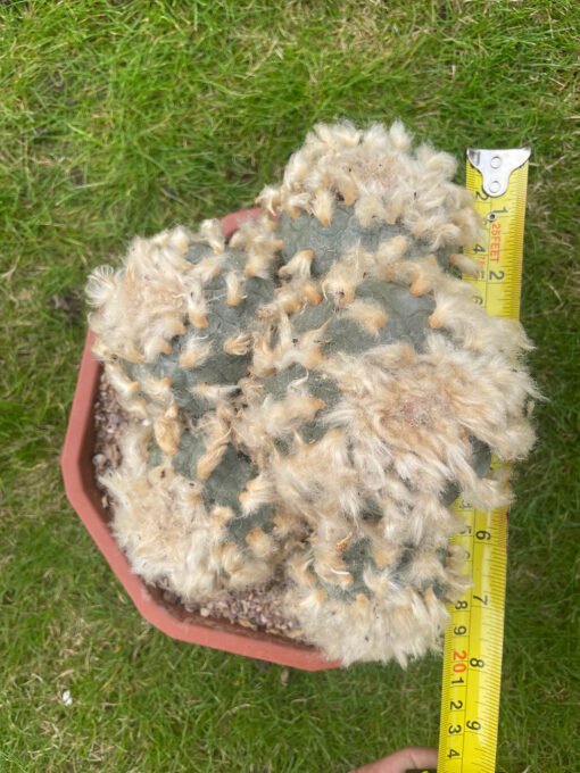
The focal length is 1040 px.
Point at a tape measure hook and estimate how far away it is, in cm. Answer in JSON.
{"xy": [497, 166], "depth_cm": 42.2}
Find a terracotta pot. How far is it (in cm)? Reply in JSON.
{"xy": [118, 560], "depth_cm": 43.5}
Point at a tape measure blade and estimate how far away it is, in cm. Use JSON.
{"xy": [482, 530], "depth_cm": 42.3}
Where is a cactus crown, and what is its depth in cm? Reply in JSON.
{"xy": [315, 396], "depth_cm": 31.6}
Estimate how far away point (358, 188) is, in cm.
34.0
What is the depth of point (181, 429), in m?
0.351
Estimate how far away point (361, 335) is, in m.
0.317
